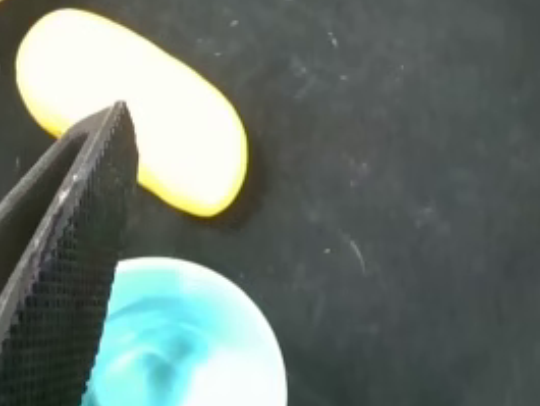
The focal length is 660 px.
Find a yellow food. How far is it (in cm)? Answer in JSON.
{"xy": [90, 66], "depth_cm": 28.7}
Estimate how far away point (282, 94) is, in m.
0.349
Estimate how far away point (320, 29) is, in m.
0.374
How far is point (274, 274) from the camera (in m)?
0.304
